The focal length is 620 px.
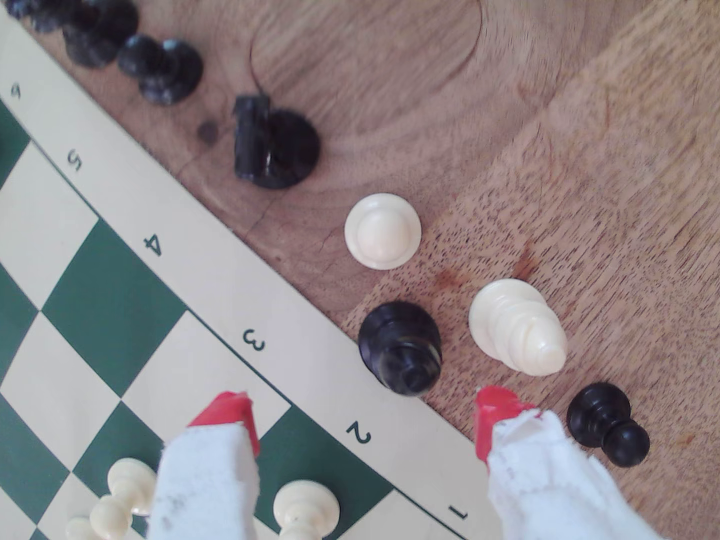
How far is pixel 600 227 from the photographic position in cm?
15.2

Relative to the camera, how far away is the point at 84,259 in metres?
0.158

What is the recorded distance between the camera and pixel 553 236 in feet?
0.503

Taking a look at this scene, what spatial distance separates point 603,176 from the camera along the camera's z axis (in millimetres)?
151

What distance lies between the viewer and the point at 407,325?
5.74 inches

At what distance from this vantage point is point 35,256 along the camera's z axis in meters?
0.158

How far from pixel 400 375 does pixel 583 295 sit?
6.2 cm

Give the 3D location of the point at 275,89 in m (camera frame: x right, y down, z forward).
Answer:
(-0.023, -0.047, 0.152)

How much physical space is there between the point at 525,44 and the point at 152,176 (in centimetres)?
10.5

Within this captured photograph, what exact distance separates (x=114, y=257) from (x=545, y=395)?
0.124 m

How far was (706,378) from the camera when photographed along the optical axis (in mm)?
156

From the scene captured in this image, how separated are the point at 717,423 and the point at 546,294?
0.073m

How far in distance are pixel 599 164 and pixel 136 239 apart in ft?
0.410

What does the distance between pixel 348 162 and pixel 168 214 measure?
0.050 metres

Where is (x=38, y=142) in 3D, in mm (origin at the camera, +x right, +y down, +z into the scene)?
(-98, -39, 155)

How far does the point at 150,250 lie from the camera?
15.7cm

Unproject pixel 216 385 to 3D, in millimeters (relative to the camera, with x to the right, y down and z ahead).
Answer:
(-39, 31, 159)

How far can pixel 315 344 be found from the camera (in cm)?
15.7
